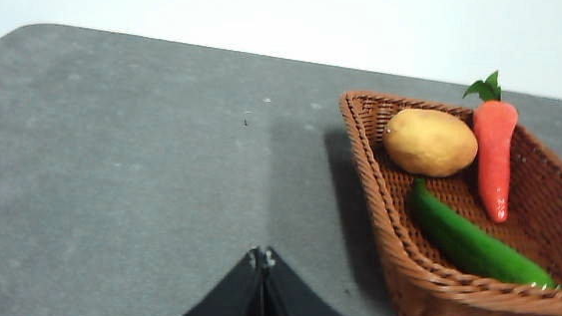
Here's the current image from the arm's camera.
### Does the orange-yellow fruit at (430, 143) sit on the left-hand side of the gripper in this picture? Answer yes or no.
no

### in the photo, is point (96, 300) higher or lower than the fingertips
lower

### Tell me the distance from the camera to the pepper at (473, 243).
31 centimetres

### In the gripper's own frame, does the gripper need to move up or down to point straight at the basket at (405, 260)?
down

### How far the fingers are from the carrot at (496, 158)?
35 centimetres

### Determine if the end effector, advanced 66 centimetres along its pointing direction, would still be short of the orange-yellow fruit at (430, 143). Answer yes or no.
no

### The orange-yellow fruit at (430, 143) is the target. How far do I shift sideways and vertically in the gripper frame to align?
right 15 centimetres; down 5 centimetres

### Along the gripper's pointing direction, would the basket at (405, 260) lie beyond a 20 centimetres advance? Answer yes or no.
no

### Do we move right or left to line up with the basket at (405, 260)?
right

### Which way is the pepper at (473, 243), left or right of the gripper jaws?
right

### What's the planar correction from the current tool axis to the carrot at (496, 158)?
right 21 centimetres; down 6 centimetres

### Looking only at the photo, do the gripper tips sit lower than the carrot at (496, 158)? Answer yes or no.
yes

